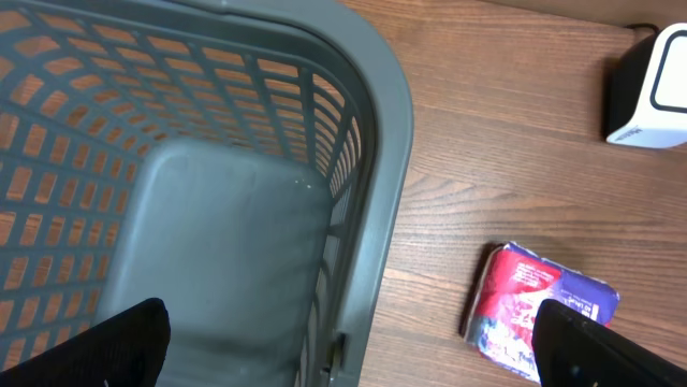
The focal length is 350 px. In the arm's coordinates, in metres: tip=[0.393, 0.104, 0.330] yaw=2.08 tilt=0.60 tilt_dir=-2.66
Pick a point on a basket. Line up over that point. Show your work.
Basket: pixel (376, 161)
Going straight down, the gripper lands at: (340, 294)
Error right in the picture ≈ 0.014 m
Error up in the picture ≈ 0.056 m
Picture right, in the arm's axes = (cos(yaw), sin(yaw)) = (cos(2.08), sin(2.08)) = (-0.487, 0.873)
Picture up, in the arm's axes = (-sin(yaw), cos(yaw)) = (-0.873, -0.487)
Move = error right · picture right + error up · picture up = 0.014 · (-0.487, 0.873) + 0.056 · (-0.873, -0.487) = (-0.056, -0.015) m
Target = tip + move = (0.393, 0.104) + (-0.056, -0.015) = (0.337, 0.089) m
Length of the move = √((-0.056)² + (-0.015)²) = 0.058 m
Already lined up (within 0.02 m)? 0.058 ≥ 0.02, so no
